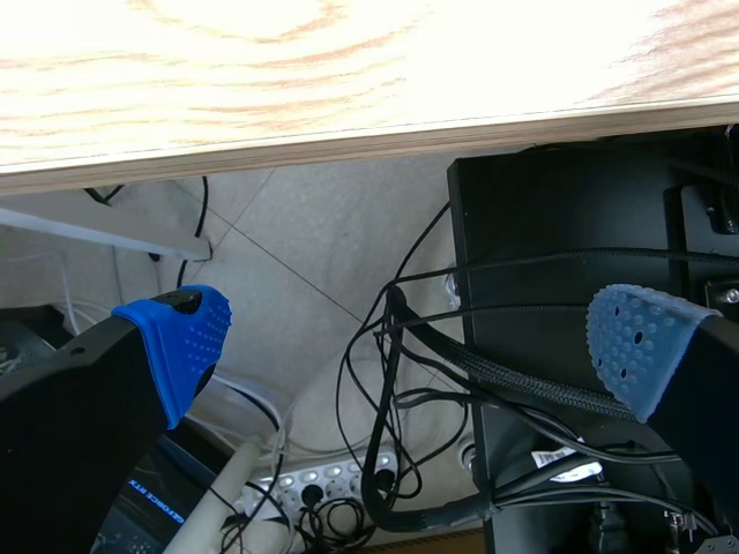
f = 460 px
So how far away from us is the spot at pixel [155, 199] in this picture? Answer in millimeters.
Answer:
781
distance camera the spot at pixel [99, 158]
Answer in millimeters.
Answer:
87
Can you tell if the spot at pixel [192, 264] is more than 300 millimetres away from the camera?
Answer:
yes
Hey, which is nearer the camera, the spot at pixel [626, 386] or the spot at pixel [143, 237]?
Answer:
spot at pixel [626, 386]
